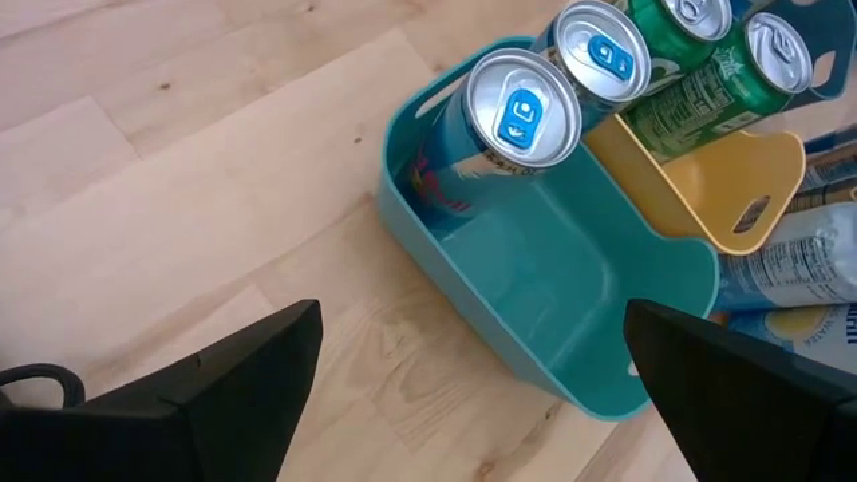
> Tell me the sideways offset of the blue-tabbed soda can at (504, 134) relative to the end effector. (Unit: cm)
Right by 1.8 centimetres
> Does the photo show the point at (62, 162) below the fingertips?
Nope
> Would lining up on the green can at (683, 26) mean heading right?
Yep
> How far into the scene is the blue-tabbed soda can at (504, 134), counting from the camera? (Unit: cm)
17.3 centimetres
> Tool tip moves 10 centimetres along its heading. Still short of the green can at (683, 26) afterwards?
Yep
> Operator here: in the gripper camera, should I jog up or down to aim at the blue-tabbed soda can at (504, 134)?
Up
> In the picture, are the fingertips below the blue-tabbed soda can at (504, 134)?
Yep
